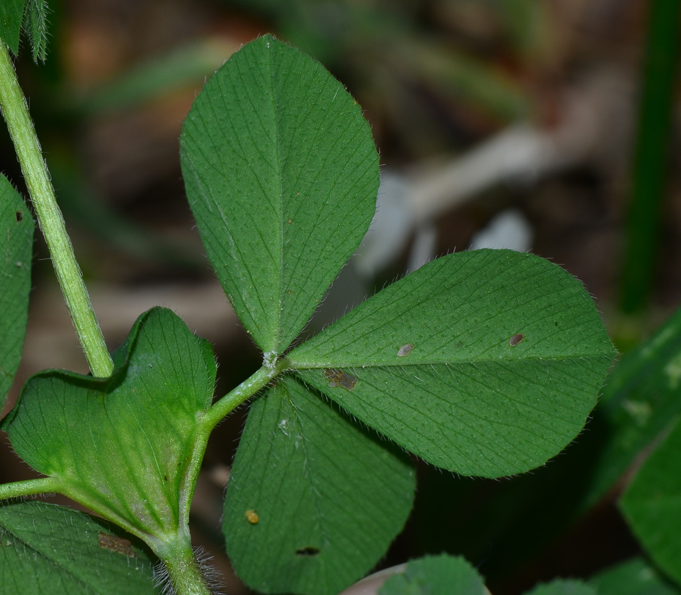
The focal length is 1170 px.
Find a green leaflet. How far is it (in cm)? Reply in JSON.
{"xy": [469, 362], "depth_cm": 7.9}
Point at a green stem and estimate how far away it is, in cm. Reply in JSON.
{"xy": [241, 393], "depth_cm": 7.6}
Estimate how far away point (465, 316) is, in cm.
7.8
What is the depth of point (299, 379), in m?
0.081
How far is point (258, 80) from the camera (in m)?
0.078
